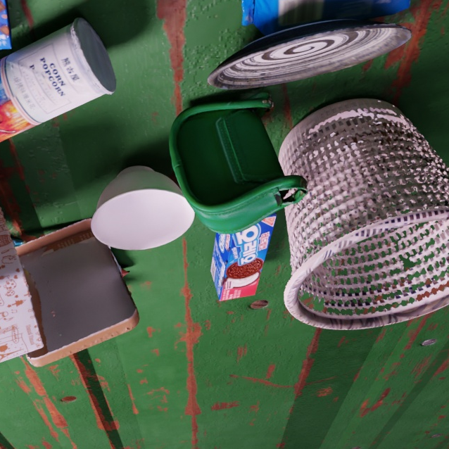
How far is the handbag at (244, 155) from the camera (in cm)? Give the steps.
Opposite edges: (197, 105), (249, 227)
Physical span ≈ 13.6 cm
Apparent span = √((249 - 197)² + (227 - 105)²) = 133 px
Focal length ≈ 650 px
Distance from the camera = focal length · physical span / apparent span = 650 · 13.6 / 133 = 66.5 cm
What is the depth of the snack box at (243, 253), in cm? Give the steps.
Opposite edges: (274, 215), (219, 300)
Physical span ≈ 13.7 cm
Apparent span = √((274 - 219)² + (300 - 215)²) = 101 px
Distance from the camera = focal length · physical span / apparent span = 650 · 13.7 / 101 = 88.2 cm
